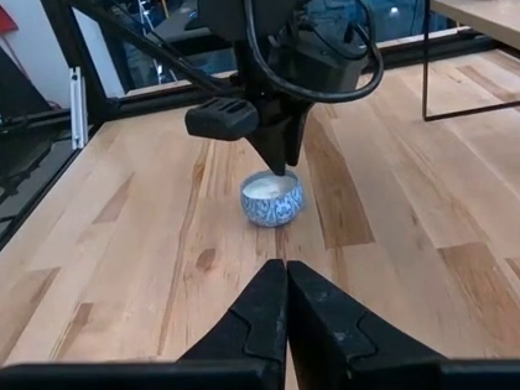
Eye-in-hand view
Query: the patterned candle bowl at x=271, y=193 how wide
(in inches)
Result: 2.4 inches
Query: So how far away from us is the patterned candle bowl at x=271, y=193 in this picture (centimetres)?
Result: 39.3 centimetres
